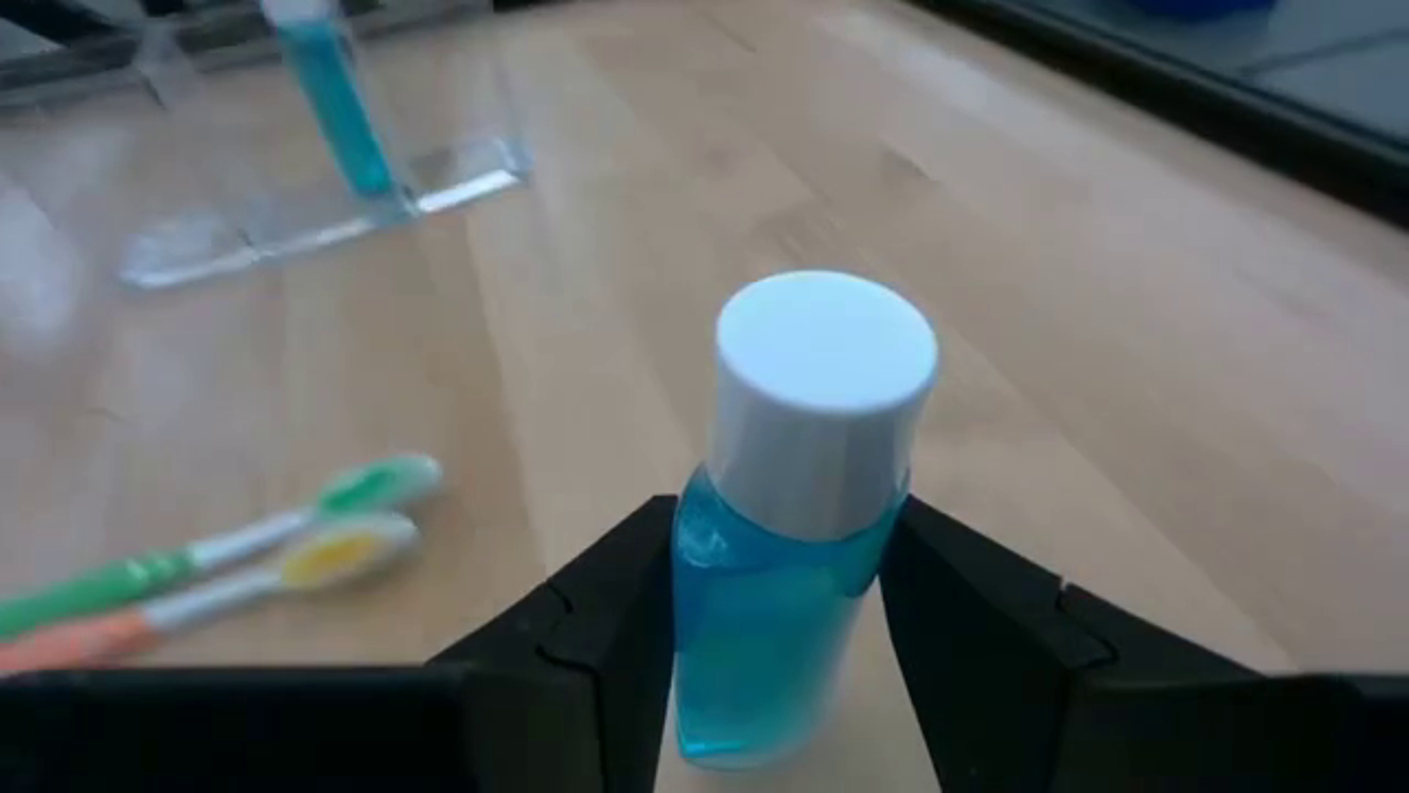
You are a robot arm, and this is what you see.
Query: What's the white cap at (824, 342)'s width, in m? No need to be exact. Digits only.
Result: 0.02
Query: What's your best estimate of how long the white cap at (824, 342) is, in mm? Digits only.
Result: 29
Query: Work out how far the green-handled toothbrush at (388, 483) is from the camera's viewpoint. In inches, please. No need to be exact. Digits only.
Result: 8
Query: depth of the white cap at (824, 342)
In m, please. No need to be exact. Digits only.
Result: 0.07
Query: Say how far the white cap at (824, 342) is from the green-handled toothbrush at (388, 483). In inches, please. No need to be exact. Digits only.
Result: 6
